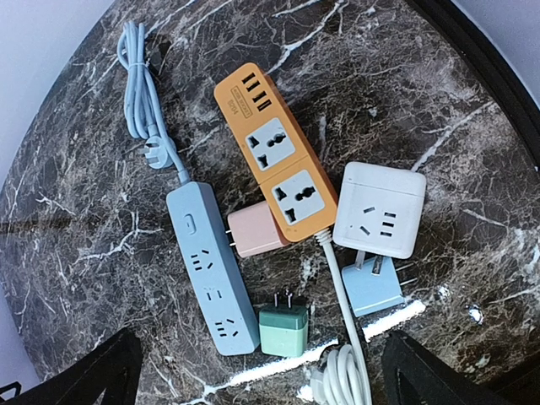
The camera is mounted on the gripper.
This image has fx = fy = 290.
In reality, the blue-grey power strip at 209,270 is 0.049m wide.
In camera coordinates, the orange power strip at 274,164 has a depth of 0.232m.
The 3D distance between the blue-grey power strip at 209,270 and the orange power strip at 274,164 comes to 0.115m.
